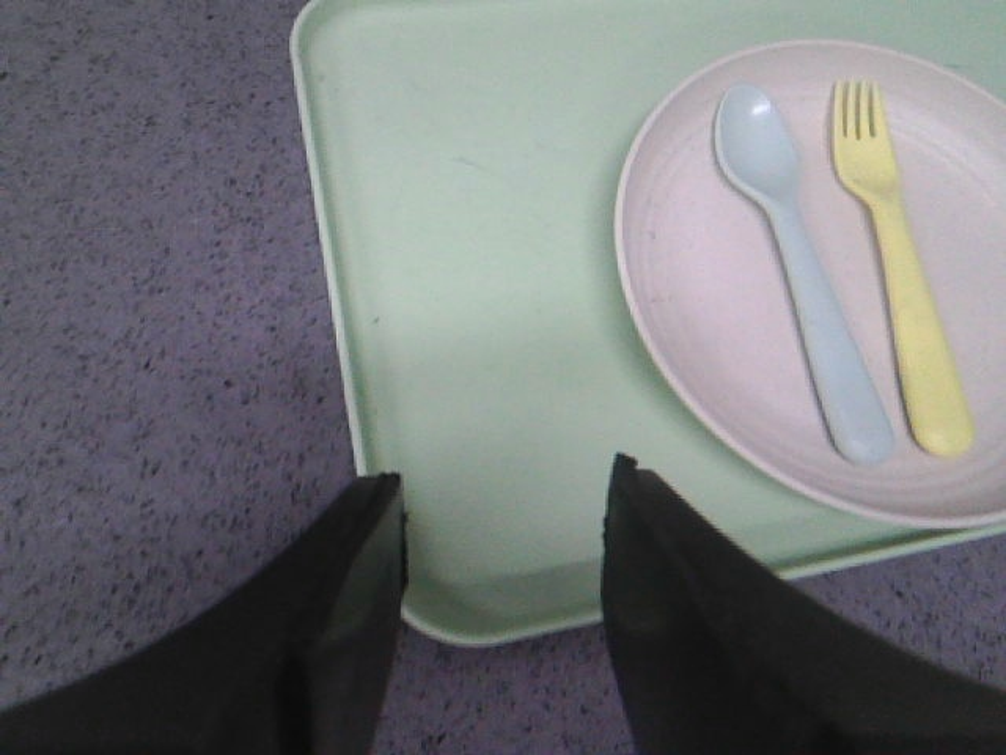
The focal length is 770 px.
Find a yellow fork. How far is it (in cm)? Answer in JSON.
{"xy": [937, 409], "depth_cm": 28.4}
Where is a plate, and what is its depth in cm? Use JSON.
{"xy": [703, 287], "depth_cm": 29.8}
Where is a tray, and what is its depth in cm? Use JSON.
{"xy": [469, 126], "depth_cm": 31.7}
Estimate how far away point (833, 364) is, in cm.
28.3
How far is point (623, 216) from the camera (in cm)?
27.7
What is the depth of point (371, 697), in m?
0.098
